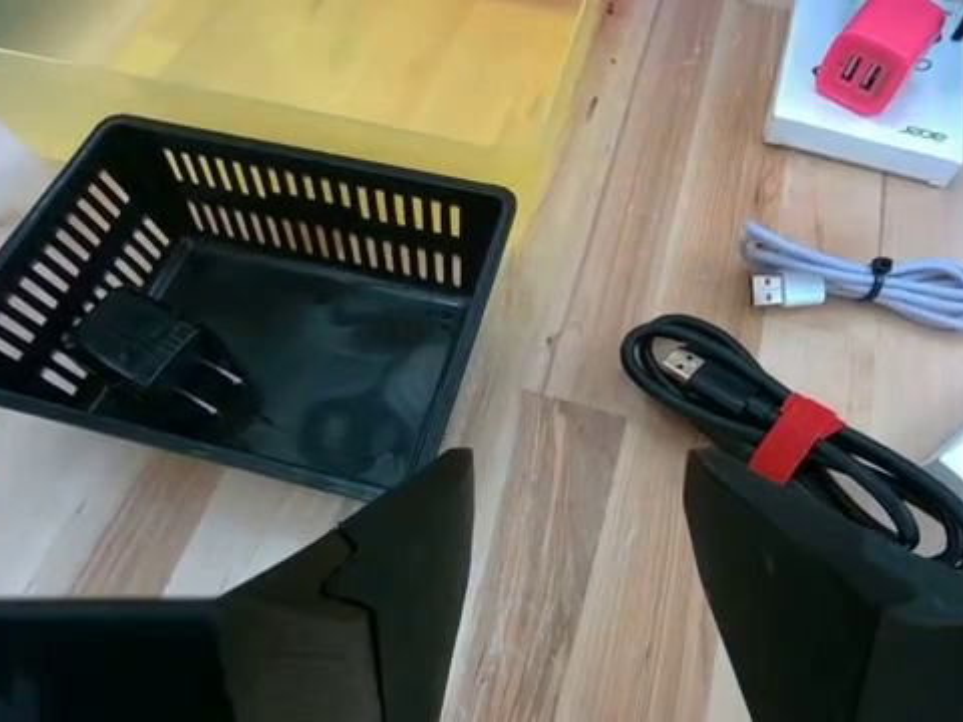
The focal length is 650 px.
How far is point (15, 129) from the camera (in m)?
0.28
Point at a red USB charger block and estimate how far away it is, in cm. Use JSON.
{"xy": [889, 37], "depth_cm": 26.3}
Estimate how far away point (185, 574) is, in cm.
21.3
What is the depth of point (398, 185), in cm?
22.1
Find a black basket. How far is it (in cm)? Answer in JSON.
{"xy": [324, 253], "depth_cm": 25.8}
